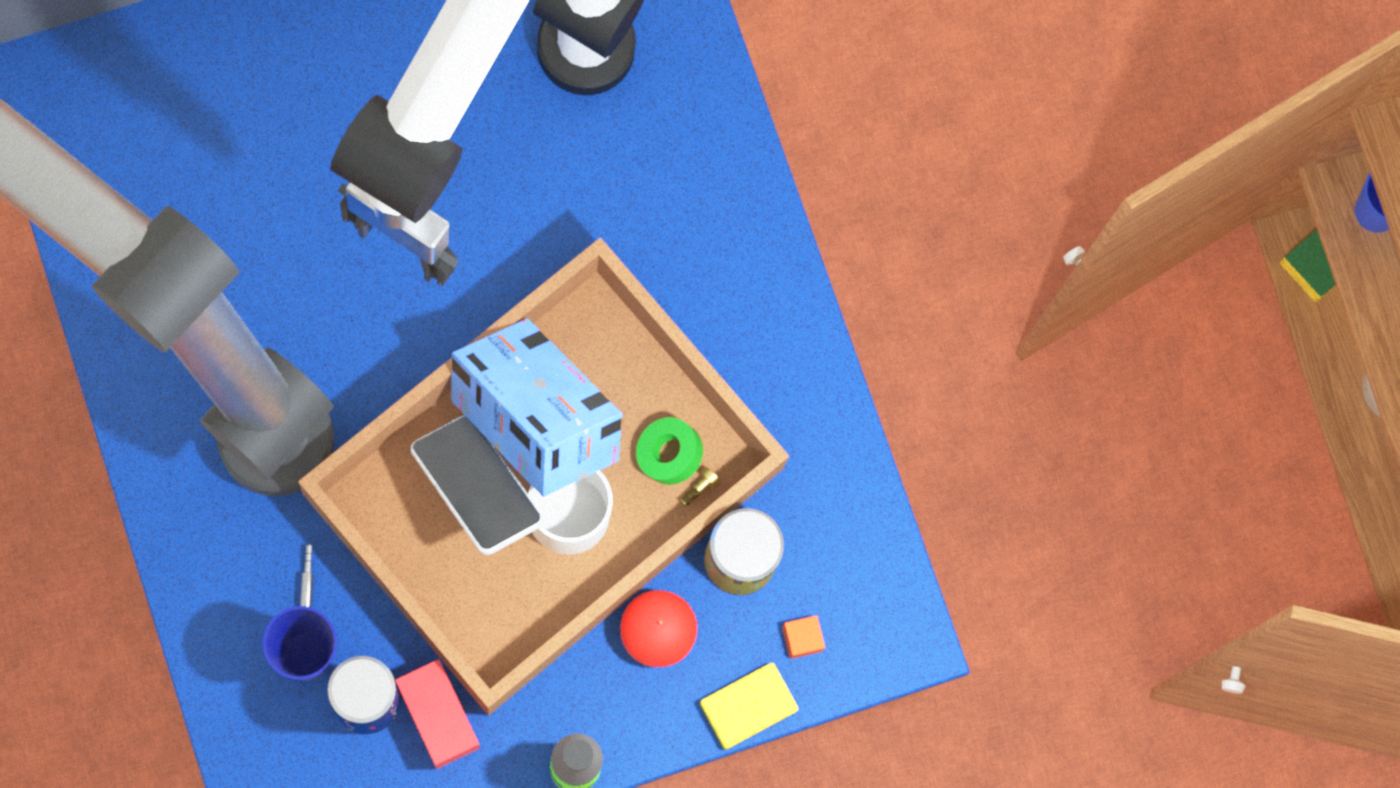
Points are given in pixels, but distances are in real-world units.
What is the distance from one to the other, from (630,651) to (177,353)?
583 millimetres

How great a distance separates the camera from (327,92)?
11.137 feet

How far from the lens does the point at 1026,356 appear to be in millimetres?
4198

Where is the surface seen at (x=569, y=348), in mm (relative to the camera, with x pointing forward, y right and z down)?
(3350, -137, -48)

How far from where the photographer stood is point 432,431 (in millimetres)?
3323

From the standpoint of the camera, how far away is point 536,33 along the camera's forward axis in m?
3.422

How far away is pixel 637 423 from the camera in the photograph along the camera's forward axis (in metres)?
3.337

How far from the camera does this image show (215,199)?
11.034 ft

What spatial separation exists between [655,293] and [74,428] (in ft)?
3.550

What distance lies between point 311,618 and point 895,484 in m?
0.624

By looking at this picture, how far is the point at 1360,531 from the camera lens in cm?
418.8

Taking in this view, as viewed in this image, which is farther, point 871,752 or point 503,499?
point 871,752

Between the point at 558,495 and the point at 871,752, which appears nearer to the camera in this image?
the point at 558,495

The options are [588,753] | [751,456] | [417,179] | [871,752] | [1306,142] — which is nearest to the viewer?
[417,179]

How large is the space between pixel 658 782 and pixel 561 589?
2.745ft

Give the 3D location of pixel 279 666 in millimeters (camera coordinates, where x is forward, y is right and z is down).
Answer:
(3200, -422, 273)

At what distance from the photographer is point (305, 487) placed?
3230 mm
